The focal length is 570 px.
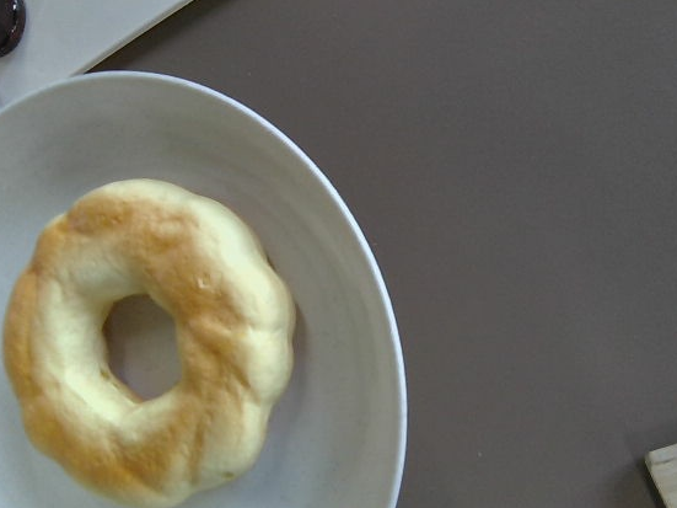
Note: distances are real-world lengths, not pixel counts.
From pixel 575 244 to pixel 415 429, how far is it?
14.4 cm

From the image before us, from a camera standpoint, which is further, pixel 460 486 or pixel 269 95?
pixel 269 95

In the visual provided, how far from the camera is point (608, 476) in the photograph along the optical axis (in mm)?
311

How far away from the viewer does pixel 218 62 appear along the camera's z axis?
386 mm

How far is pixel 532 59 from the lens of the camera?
0.322 m

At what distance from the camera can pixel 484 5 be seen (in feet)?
1.084

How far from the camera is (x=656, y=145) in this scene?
30.2 centimetres

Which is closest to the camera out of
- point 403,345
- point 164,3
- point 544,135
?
point 544,135

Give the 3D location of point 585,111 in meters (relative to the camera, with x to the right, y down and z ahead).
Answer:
(0.136, -0.079, 0.313)

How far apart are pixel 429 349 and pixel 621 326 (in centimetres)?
10.6

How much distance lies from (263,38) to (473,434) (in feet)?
0.929

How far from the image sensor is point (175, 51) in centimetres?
39.7

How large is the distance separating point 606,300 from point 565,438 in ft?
0.264

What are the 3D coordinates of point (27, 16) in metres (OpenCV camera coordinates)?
(-0.242, -0.185, 0.442)

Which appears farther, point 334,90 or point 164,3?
point 164,3

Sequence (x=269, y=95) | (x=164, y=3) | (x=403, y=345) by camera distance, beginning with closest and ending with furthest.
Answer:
(x=403, y=345), (x=269, y=95), (x=164, y=3)

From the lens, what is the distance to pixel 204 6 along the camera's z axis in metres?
0.390

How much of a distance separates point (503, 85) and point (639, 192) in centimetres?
9.5

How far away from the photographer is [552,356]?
32.0cm

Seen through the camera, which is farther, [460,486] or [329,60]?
[329,60]

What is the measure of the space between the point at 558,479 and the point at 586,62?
0.233 meters

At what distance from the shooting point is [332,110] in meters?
0.361

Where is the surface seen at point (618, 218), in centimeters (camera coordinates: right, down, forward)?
(15.2, -1.9, 30.8)
